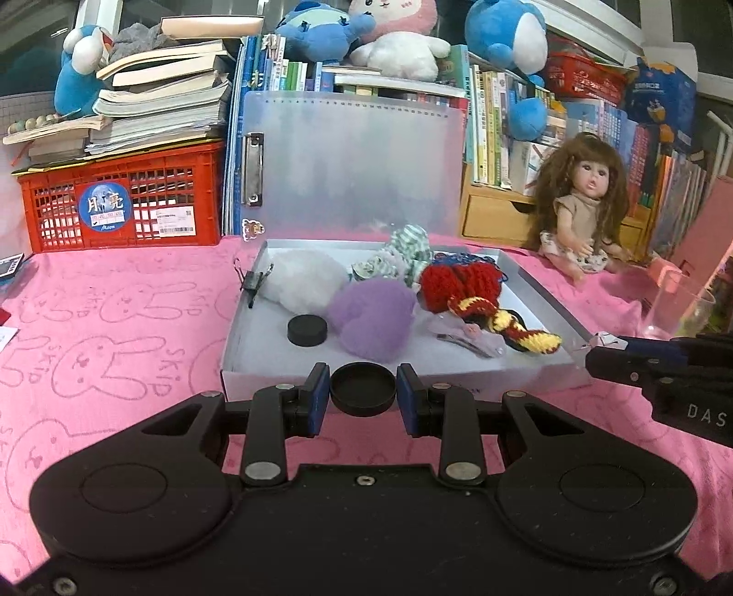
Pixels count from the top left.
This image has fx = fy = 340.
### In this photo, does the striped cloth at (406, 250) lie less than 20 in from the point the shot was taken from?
yes

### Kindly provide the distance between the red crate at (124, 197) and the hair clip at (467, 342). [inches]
roughly 19.5 in

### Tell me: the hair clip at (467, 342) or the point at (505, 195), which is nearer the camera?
The closer one is the hair clip at (467, 342).

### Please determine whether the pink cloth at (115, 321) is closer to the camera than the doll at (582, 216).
yes

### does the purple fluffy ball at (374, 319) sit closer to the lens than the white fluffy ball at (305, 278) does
yes

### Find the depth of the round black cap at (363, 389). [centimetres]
Looks like 16.1 cm.

